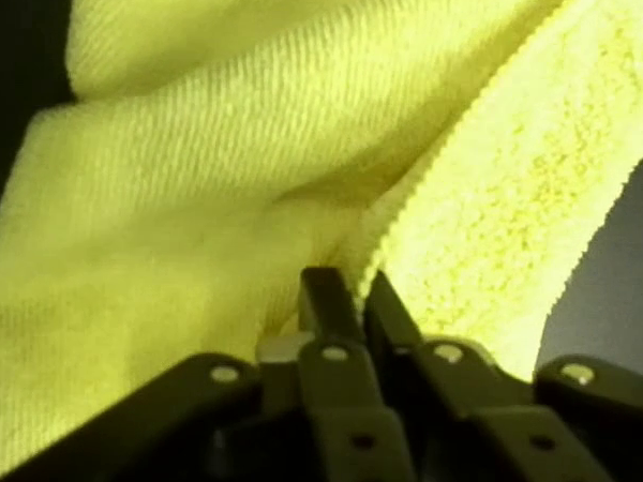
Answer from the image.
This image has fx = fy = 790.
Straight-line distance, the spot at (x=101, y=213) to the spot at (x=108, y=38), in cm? Around 4.0 cm, point to point.
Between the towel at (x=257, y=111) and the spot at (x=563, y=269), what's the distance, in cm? 9.4 cm or so.
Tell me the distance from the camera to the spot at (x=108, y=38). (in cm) Looks like 16.8 cm.
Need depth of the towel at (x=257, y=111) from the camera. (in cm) The towel at (x=257, y=111) sits about 16.0 cm away.
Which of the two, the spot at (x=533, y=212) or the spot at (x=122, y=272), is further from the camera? The more distant is the spot at (x=533, y=212).
